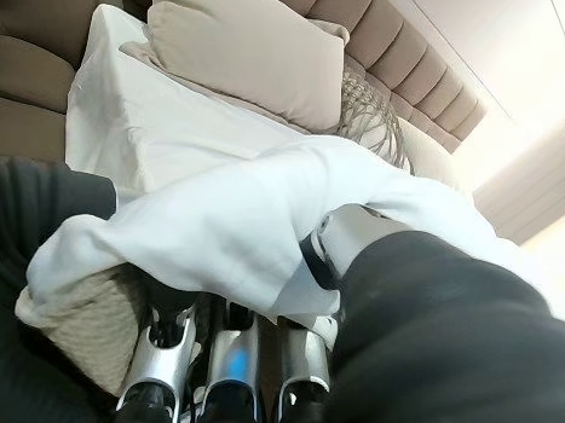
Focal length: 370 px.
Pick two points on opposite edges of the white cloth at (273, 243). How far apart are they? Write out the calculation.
True size: about 4.4 cm
Edge pixels: (255, 159), (289, 315)
Size in the image = sqrt((289 - 255)^2 + (315 - 159)^2) = 160 px
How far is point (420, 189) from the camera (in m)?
0.12
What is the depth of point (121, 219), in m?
0.09
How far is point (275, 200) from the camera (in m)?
0.10
